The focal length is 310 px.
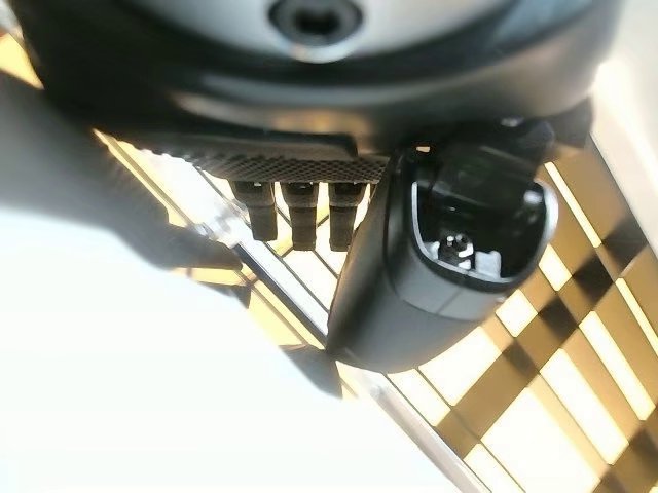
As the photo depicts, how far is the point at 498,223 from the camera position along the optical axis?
60mm

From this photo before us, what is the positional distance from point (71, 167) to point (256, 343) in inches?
2.53

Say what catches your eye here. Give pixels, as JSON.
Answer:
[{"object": "slatted dish rack", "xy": [555, 390]}]

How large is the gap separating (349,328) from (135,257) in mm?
55

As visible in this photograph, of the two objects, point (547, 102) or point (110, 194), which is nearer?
point (547, 102)

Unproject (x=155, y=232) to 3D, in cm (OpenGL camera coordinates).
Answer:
(-5.3, 0.7, -8.7)

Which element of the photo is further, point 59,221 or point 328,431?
point 328,431

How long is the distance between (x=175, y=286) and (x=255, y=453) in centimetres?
4.5

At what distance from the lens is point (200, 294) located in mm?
88

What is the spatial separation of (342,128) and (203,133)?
0.028m

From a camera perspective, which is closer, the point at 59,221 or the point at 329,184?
the point at 59,221

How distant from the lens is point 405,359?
0.081m

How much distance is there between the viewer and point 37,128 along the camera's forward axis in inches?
2.86

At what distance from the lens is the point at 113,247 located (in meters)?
0.072

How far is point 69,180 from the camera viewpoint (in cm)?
7.2

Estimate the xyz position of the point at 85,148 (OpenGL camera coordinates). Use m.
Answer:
(-0.072, 0.031, -0.087)

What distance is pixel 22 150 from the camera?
65mm

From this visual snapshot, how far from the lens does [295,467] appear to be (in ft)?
0.248
